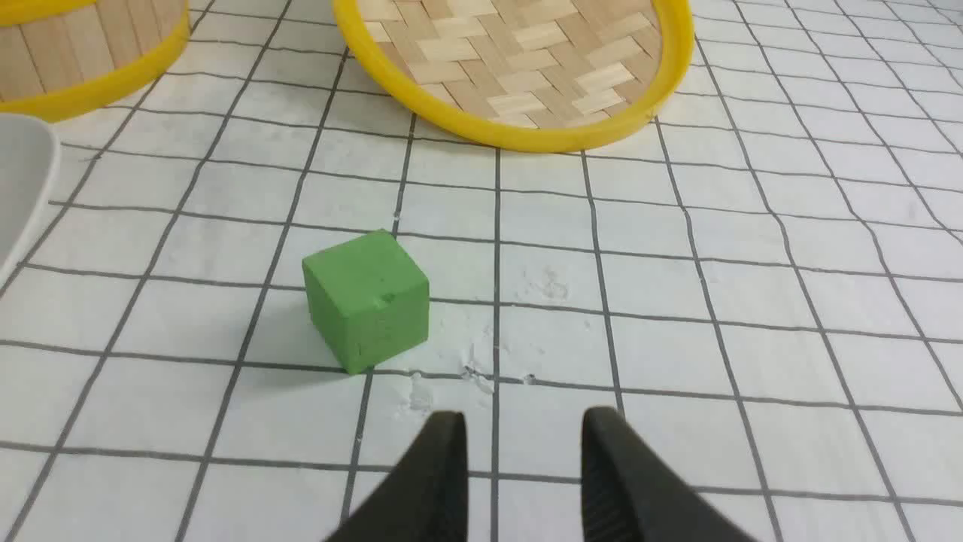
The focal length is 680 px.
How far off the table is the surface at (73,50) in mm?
31 mm

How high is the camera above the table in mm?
212 mm

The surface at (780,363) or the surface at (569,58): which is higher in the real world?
The surface at (569,58)

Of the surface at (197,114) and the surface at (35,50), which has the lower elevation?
The surface at (197,114)

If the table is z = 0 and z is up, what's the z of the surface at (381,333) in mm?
19 mm

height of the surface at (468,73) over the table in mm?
17 mm

